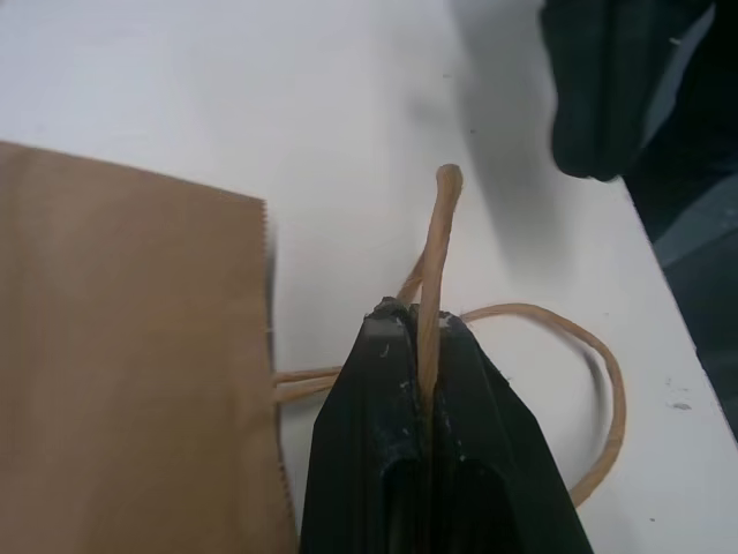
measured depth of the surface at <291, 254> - 5.6 in
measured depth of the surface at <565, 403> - 4.5 in
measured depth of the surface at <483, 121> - 7.0 in
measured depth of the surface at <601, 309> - 5.0 in
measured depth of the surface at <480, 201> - 6.1 in
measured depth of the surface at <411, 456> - 2.3 in
